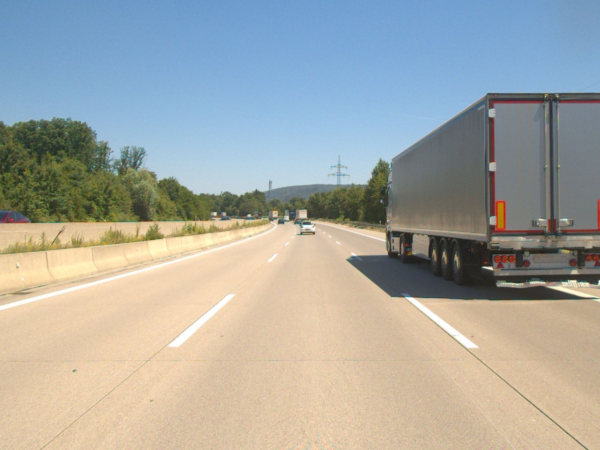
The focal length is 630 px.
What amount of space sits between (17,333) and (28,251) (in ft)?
37.5

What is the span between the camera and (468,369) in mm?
6403

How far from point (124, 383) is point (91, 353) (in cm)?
154

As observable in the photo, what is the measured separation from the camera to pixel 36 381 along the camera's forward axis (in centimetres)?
616

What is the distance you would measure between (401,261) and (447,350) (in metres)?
15.8

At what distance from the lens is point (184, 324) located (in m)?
9.39

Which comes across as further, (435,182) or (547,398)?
(435,182)

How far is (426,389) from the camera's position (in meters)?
5.55

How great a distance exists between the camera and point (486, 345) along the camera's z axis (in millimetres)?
7643

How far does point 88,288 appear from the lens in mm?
15092

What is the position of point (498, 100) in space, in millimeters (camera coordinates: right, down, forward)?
(3775, -2247, 11886)

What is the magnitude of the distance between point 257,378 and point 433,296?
708 cm

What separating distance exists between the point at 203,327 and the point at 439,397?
4.49m

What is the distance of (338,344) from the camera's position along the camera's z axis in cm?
772

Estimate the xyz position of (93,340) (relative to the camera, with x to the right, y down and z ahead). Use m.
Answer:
(-2.65, 1.41, 8.31)

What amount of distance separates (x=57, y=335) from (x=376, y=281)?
8.71 m

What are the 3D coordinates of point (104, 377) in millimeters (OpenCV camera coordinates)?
(-1882, 1397, 6217)

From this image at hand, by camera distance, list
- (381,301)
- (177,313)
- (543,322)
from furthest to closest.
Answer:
(381,301)
(177,313)
(543,322)

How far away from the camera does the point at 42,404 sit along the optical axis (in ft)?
17.6

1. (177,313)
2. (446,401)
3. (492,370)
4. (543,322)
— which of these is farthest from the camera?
(177,313)

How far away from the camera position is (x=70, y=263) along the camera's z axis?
1865cm

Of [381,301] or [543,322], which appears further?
[381,301]

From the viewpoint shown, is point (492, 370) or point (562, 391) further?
point (492, 370)
